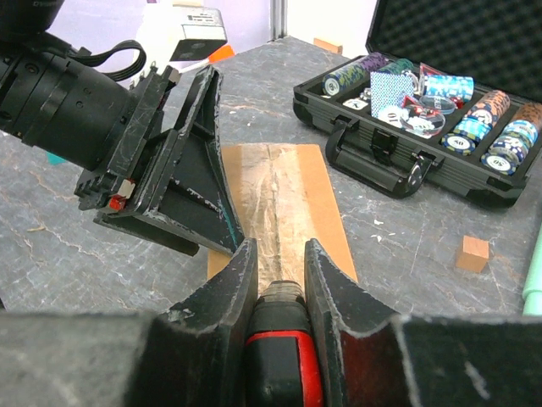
Input: Pick the farther one: the spot at pixel x=13, y=21 or the spot at pixel x=502, y=158.
Output: The spot at pixel x=502, y=158
Input: Which of the two, the spot at pixel x=105, y=16 or the spot at pixel x=500, y=161, is further from the camera?
Output: The spot at pixel x=105, y=16
Input: In three-dimensional space, how far apart are the spot at pixel x=366, y=225 and the spot at pixel x=105, y=16?
Output: Roughly 584 millimetres
Input: Please tell me the depth of the spot at pixel x=134, y=42 as seen from the camera.
Output: Roughly 232 millimetres
Input: please estimate depth for the spot at pixel x=499, y=69
Output: Roughly 537 millimetres
Input: For this image, determine the depth of the spot at pixel x=366, y=225.
Output: Roughly 424 millimetres
Input: How far is the spot at pixel x=502, y=158 to the spot at pixel x=13, y=21?
Output: Roughly 475 millimetres
Input: Kindly provide the distance between the spot at pixel x=499, y=69 and the spot at pixel x=500, y=161.
Output: Roughly 203 millimetres
